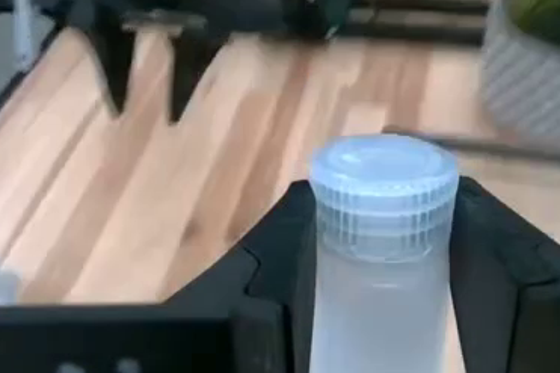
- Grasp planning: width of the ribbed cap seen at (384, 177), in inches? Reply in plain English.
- From the image, the width of the ribbed cap seen at (384, 177) is estimated at 1.0in.
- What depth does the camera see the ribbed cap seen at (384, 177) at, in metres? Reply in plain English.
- The ribbed cap seen at (384, 177) lies at roughly 0.092m from the camera.
